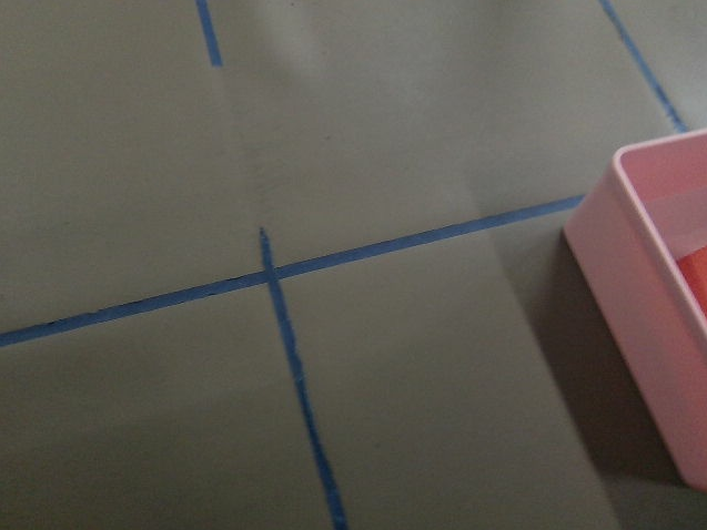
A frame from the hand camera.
How much distance separates the camera from pixel (411, 462), in inches?
=> 14.2 inches.
How much distance separates the camera from pixel (443, 150), in inches?
=> 17.8 inches.
How far is pixel (317, 315) from where the picture was taken, in inches?
=> 15.4 inches.
i need the depth for pixel (400, 114)
Use inches.
=> 18.1 inches.
Which sits closer to the camera, pixel (659, 429) or pixel (191, 24), in this frame?
=> Pixel (659, 429).
Looking at this photo, what's the depth of pixel (333, 142), in inches?
=> 17.5 inches.
Please determine how far apart pixel (411, 462) and pixel (191, 24) are. Use inches.
=> 16.7 inches.
